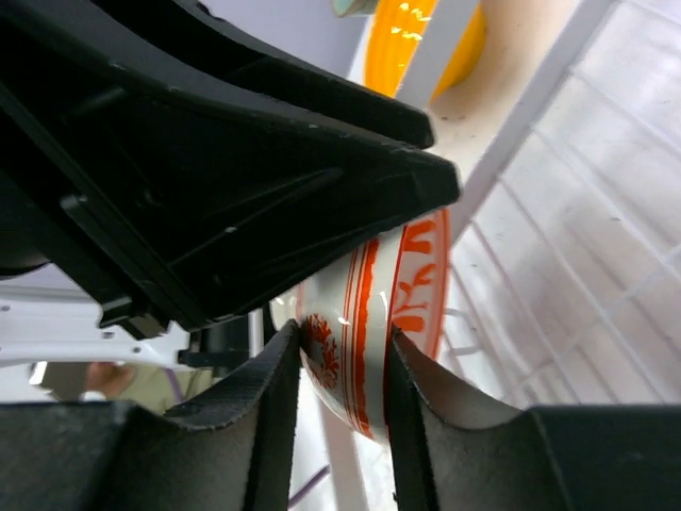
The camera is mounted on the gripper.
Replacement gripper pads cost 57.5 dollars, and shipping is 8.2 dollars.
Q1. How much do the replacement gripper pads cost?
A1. The replacement gripper pads cost 57.5 dollars.

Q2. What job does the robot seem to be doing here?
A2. Handling dishes at a rack

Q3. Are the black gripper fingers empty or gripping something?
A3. They are gripping a white piece with an orange-red pattern.

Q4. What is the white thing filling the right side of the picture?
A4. A wire rack

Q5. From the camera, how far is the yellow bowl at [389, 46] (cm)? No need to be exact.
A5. 31 cm

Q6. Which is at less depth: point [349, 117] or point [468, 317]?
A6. point [349, 117]

